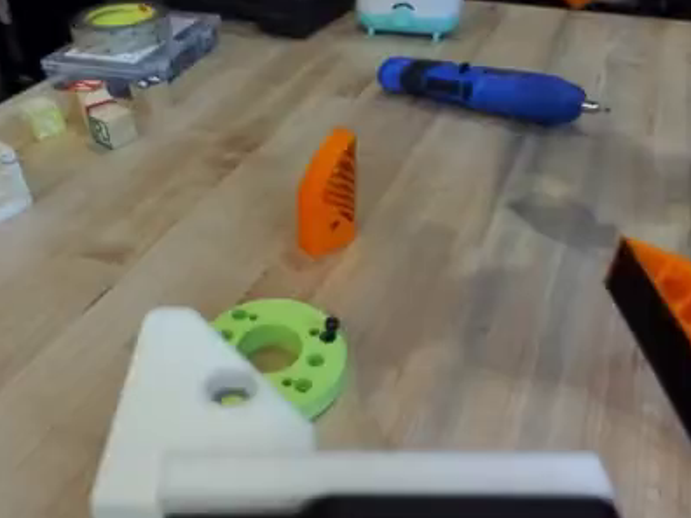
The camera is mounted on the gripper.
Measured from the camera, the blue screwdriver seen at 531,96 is 0.593 metres away.
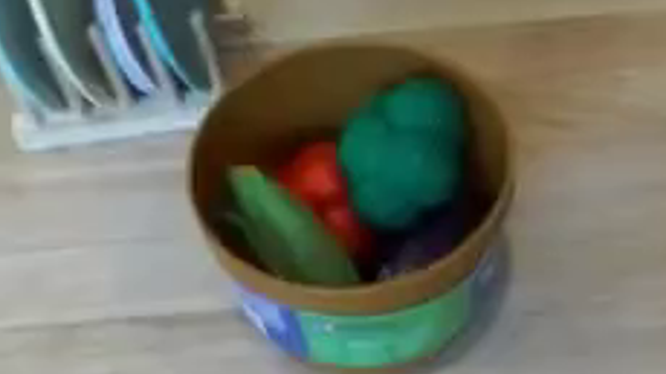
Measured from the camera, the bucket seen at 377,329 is 0.439 metres away.
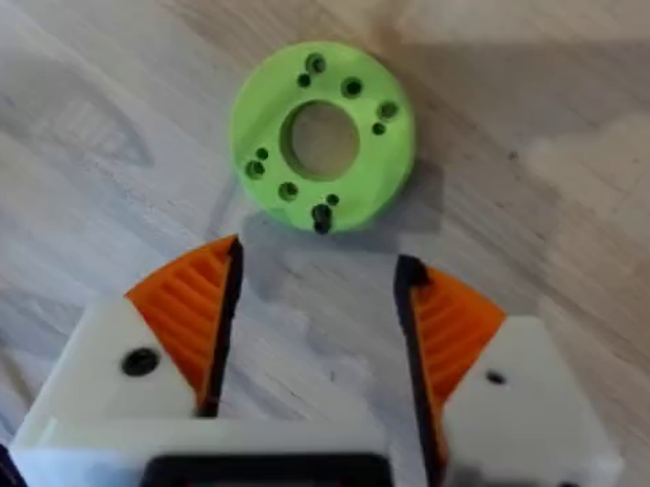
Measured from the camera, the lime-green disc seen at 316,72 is 0.225 metres away.
